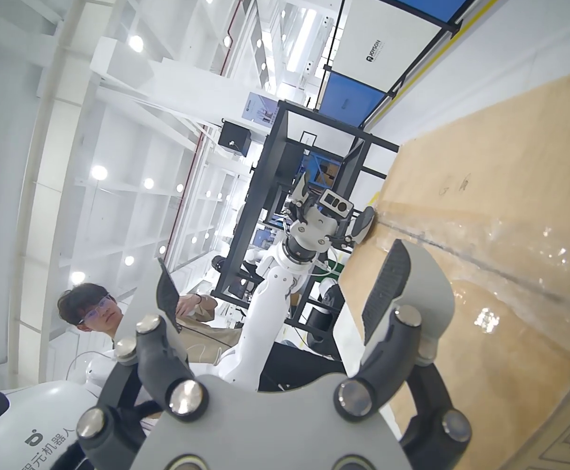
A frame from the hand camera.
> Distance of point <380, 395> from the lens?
Depth: 2.4 in.
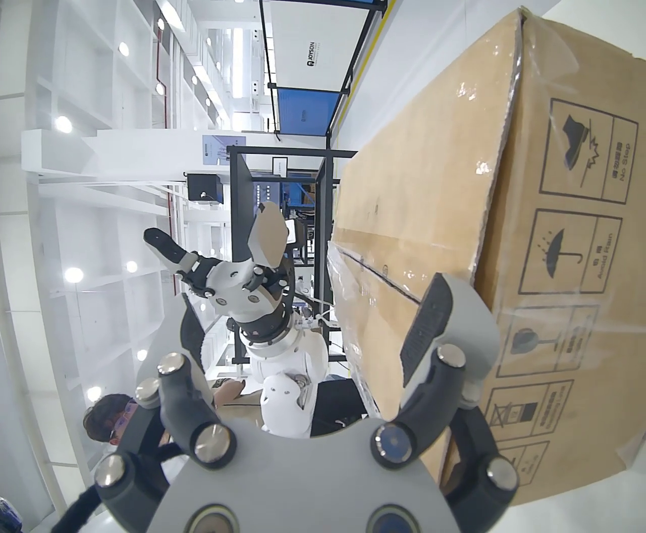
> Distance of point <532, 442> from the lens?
Depth: 4.5 in.
